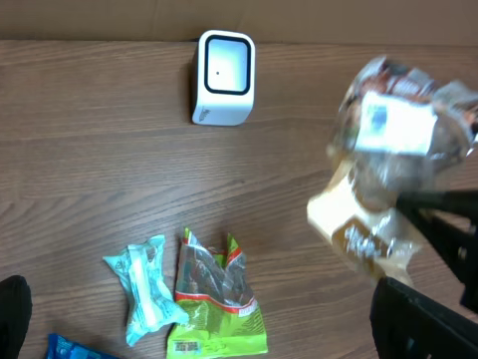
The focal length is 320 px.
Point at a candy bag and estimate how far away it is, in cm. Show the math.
Location: (156, 312)
Endpoints: (132, 245), (157, 329)
Apparent span = √((157 - 132)² + (329 - 245)²) = 88 px
Actual span ≈ 11.0 cm
Depth = focal length × actual span / apparent span = 320 × 11.0 / 88 = 40.0 cm
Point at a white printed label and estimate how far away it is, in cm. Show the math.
Location: (397, 120)
Endpoints: (360, 120), (432, 131)
Apparent span = √((432 - 360)² + (131 - 120)²) = 73 px
Actual span ≈ 5.7 cm
Depth = focal length × actual span / apparent span = 320 × 5.7 / 73 = 25.0 cm
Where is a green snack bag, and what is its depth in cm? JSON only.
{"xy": [222, 332], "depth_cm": 42.6}
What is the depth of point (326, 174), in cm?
56.8
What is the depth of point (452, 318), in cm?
6.7
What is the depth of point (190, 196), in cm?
49.7
